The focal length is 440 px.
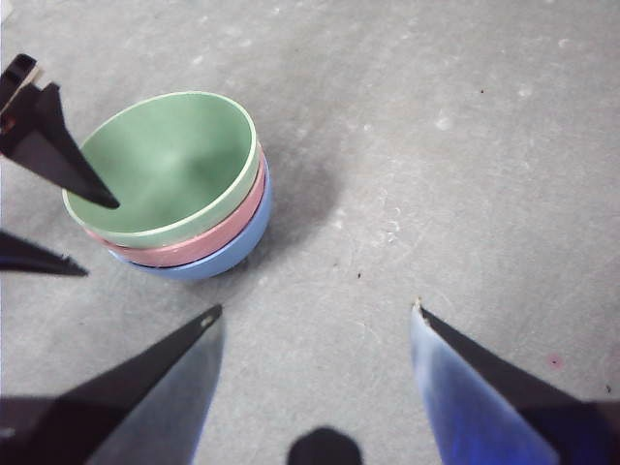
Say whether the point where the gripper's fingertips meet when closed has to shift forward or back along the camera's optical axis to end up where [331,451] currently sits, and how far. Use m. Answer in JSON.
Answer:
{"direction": "forward", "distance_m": 0.184}

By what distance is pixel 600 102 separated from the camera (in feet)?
1.393

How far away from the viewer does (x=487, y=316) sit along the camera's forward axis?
1.130 ft

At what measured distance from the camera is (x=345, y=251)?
0.393 metres

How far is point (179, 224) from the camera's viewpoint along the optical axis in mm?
289

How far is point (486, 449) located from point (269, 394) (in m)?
0.280

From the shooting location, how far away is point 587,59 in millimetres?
453

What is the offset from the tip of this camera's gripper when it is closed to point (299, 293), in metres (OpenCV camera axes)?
(-0.016, 0.028, 0.247)

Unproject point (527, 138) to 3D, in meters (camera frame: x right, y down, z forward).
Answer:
(0.200, -0.089, 0.419)

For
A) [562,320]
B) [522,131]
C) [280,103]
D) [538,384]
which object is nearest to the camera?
[538,384]

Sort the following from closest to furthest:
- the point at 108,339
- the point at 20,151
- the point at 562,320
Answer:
the point at 20,151, the point at 562,320, the point at 108,339

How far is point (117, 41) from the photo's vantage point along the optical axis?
609mm

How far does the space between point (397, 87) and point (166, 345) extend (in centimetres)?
43.9

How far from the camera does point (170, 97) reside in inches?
14.30

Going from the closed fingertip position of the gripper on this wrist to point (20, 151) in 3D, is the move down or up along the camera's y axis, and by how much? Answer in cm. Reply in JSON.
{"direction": "up", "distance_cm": 7.5}

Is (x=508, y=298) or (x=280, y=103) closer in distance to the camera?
(x=508, y=298)

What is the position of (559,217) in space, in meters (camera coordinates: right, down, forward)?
(0.205, -0.012, 0.373)

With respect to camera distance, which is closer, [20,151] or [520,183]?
[20,151]

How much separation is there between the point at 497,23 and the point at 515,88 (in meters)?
0.104

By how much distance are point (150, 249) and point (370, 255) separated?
183 mm

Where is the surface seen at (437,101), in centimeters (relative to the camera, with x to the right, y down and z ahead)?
(12.6, -13.7, 46.1)

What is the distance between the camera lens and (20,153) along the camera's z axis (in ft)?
0.881

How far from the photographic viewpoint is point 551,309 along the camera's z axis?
13.32 inches

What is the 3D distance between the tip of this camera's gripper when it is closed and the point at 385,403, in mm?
225

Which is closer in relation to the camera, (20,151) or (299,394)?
(20,151)

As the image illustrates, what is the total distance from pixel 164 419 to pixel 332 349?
10.77 inches

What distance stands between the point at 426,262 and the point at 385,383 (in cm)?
10.7
